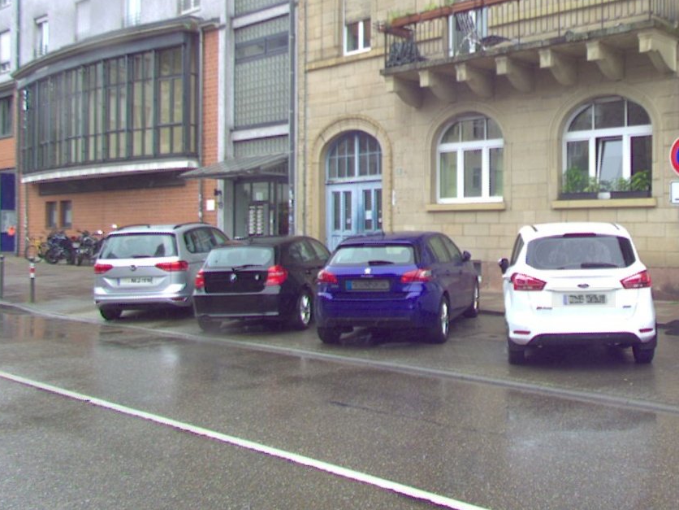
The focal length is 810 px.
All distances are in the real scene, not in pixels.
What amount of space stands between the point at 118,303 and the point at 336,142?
8.28 metres

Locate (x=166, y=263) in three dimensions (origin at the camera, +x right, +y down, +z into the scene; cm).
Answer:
(-286, 11, 1428)

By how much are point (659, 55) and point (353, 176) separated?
10587 millimetres

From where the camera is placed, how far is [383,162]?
19.3 m

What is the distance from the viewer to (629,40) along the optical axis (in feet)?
43.4

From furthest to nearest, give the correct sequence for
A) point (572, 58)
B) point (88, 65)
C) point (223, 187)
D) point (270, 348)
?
point (88, 65)
point (223, 187)
point (572, 58)
point (270, 348)

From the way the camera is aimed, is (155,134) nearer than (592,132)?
No

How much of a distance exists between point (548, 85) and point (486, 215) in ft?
9.44

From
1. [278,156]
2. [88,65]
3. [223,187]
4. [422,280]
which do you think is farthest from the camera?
[88,65]

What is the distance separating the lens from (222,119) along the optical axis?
24309mm

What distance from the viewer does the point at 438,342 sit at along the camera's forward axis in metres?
10.7

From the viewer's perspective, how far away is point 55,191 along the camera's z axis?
1292 inches

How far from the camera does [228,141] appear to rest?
2433 centimetres

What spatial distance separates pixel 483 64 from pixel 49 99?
20.2 m

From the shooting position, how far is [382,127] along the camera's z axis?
19.2 metres

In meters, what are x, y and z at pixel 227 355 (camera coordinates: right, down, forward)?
(-1.54, 1.38, 11.87)

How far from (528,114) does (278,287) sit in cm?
653

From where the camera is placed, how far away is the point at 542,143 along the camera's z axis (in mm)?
15322

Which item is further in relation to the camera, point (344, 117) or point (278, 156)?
point (278, 156)

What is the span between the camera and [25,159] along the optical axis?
32.9m

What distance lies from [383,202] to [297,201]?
10.7 feet

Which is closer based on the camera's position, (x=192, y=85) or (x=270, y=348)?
(x=270, y=348)

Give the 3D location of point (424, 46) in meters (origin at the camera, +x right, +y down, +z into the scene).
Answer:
(1.88, -4.46, 17.63)
